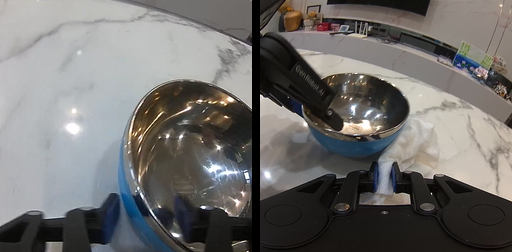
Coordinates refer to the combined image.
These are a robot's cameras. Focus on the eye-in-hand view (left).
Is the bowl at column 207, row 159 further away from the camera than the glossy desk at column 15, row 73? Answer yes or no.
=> No.
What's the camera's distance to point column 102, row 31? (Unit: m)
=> Looks like 0.287 metres.
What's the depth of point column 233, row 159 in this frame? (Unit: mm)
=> Maybe 170 millimetres.
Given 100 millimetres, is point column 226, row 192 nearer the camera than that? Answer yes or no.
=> No.
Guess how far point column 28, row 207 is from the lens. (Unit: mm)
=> The depth is 150 millimetres.
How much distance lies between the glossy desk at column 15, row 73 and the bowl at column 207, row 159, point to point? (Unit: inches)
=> Straight line: 7.4 inches.
